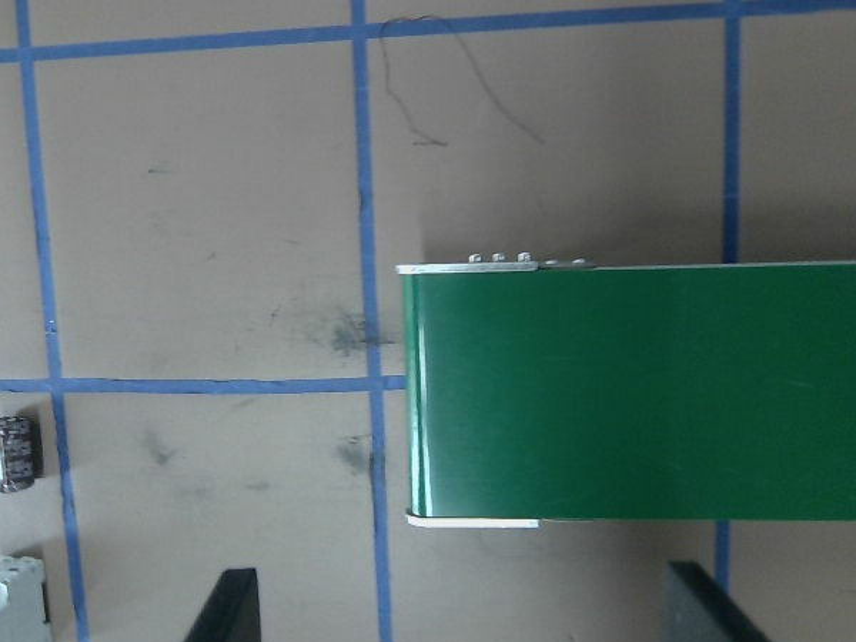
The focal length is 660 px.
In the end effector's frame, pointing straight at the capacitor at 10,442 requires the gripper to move down.
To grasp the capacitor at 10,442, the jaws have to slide left.
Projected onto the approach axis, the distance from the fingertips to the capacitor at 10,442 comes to 31.6 cm.
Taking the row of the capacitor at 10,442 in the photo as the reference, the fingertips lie below it.
